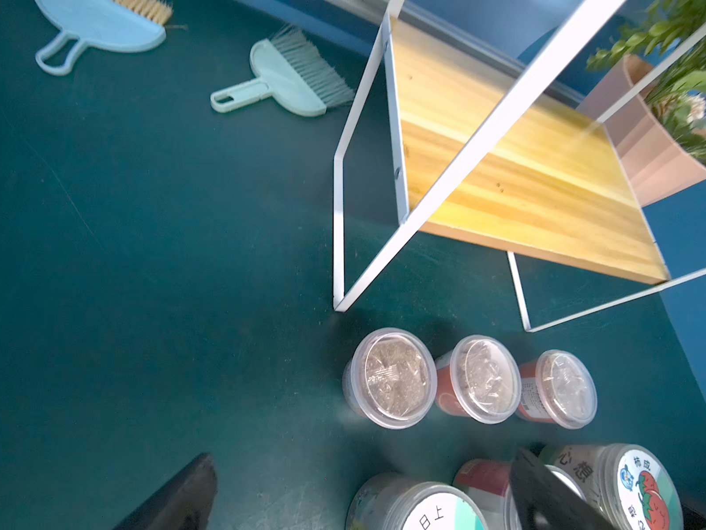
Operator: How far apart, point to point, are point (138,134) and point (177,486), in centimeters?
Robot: Roughly 33.9 cm
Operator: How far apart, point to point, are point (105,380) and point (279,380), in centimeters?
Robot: Roughly 12.7 cm
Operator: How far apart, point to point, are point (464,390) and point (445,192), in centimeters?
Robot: Roughly 18.5 cm
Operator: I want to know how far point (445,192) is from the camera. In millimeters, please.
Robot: Roughly 158 mm
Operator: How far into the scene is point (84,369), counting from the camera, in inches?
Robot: Roughly 8.8 in
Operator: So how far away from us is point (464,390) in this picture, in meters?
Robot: Roughly 0.262 m
